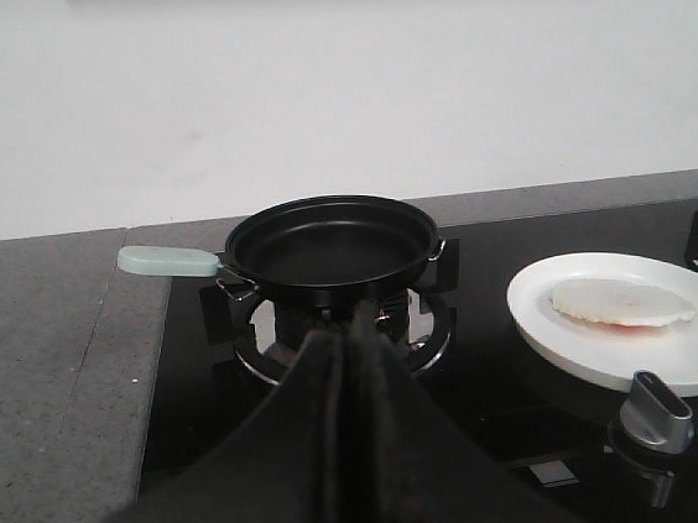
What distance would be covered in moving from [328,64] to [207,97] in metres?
0.14

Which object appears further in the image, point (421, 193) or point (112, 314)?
point (421, 193)

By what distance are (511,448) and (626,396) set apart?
0.10 metres

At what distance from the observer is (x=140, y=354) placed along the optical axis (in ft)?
1.62

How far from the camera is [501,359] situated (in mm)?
466

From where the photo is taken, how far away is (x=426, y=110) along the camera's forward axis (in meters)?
0.72

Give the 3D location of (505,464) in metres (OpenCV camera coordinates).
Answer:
(0.095, 0.123, 0.376)

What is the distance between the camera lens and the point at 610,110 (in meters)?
0.77

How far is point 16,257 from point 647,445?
0.62 metres

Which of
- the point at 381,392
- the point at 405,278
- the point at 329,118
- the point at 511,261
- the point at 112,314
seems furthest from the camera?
the point at 329,118

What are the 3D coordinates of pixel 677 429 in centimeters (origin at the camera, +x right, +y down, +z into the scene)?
(19.2, 9.8, 36.0)

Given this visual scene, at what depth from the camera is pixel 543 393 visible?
16.91 inches

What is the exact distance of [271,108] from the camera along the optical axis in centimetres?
68.3

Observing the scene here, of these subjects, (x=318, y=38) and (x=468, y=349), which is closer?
(x=468, y=349)

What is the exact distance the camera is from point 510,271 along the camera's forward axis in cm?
58.9

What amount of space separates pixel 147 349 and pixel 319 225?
6.95 inches

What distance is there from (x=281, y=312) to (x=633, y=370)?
10.37 inches

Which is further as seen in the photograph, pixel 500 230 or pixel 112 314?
pixel 500 230

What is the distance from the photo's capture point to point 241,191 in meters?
0.73

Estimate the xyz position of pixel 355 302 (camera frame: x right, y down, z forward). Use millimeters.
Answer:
(5, 28, 411)

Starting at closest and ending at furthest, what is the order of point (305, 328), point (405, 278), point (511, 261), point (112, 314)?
point (405, 278)
point (305, 328)
point (112, 314)
point (511, 261)

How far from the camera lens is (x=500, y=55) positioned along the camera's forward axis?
70.3cm

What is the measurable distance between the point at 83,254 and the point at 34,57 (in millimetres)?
206
